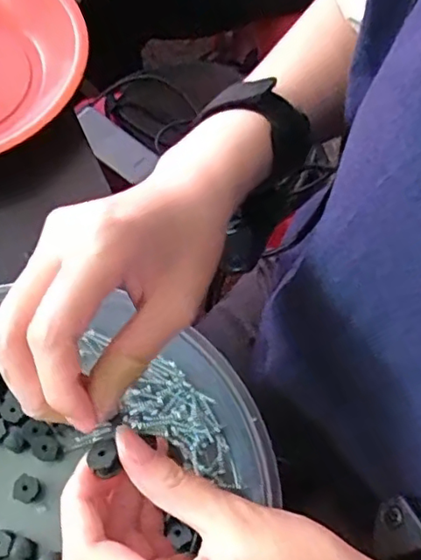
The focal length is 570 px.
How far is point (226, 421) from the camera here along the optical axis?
313mm

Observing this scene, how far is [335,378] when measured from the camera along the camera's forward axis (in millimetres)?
307

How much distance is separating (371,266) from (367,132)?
54 millimetres

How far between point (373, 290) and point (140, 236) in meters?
0.099

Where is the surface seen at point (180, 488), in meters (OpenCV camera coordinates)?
(-0.012, 0.081, 0.211)

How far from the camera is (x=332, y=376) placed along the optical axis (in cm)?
31.0

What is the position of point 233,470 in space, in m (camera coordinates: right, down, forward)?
(0.012, 0.105, 0.303)

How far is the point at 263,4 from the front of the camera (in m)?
1.115

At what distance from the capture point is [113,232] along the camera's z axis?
0.677 feet

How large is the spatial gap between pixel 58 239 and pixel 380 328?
0.139 m

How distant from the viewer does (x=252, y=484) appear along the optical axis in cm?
29.8

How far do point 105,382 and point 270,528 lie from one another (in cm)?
8.3

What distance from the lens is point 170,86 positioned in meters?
0.819

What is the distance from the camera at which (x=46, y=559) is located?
0.270 metres

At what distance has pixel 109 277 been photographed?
20.5cm

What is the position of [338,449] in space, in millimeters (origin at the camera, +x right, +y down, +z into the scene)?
(77, 106, 348)
